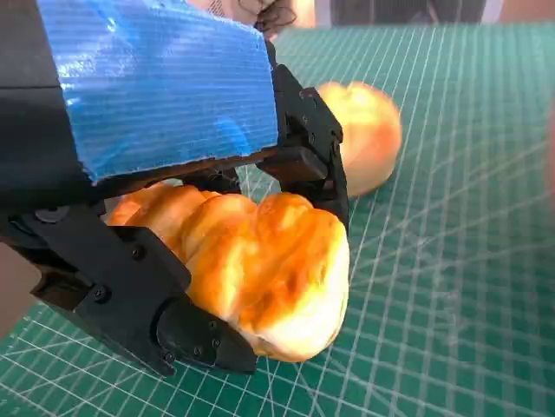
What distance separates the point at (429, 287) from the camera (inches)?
around 6.3 inches
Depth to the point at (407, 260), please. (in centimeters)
around 17.1 centimeters
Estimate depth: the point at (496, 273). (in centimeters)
around 15.8 centimeters
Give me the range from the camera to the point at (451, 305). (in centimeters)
around 15.1 centimeters
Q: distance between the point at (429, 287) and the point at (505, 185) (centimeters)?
around 8.5 centimeters
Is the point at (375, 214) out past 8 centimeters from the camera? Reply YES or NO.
YES
